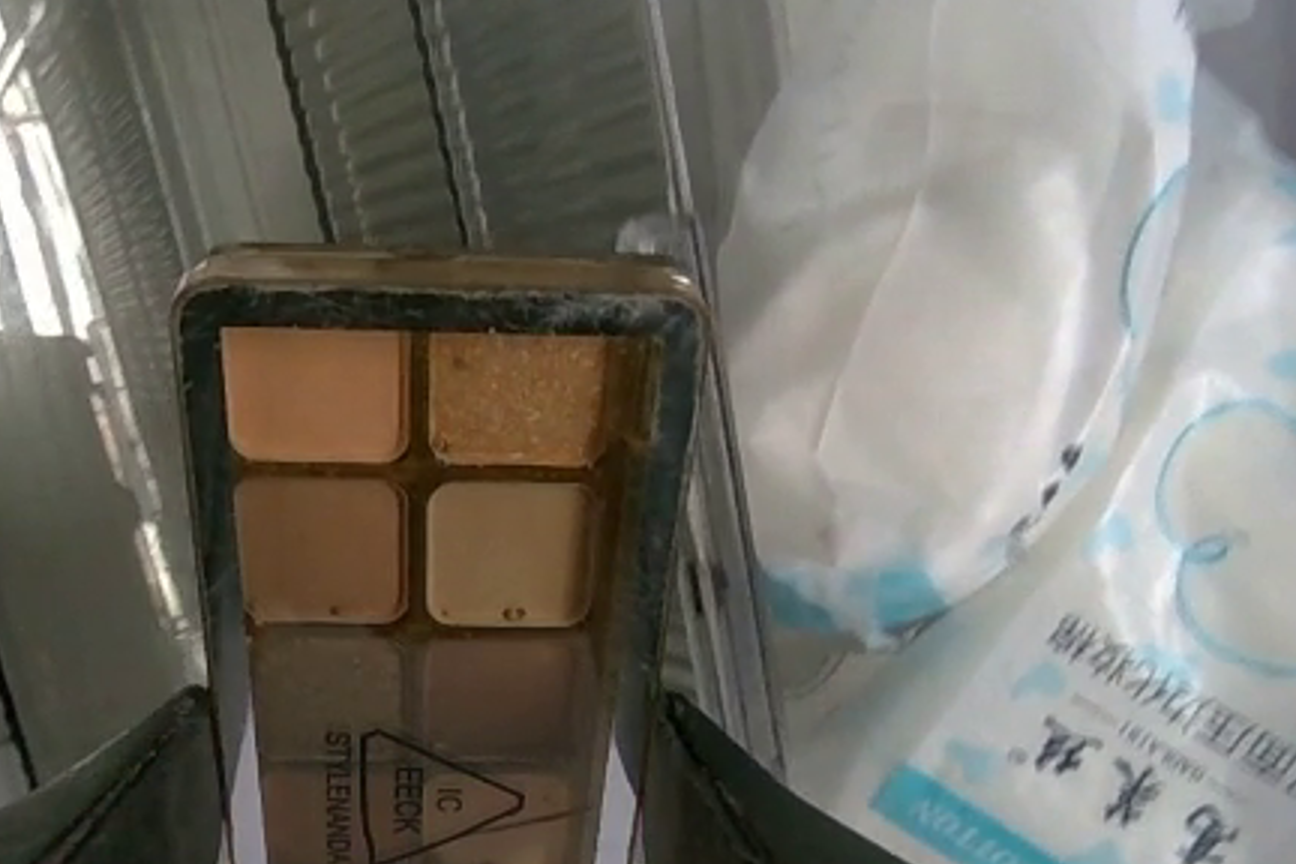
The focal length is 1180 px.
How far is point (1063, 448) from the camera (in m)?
0.14
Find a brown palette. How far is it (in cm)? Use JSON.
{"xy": [427, 691], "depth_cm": 13.5}
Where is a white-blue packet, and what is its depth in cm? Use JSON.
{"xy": [1084, 448], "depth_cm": 14.8}
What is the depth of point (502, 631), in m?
0.13
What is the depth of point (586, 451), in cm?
12.0
